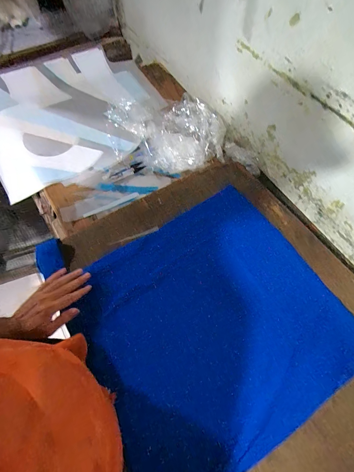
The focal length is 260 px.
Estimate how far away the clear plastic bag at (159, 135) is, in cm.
79.1
